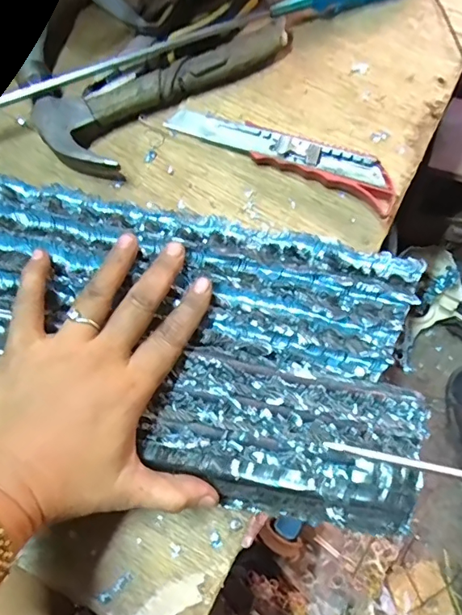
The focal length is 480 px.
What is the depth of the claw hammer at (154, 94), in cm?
35.7
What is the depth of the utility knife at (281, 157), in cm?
35.1
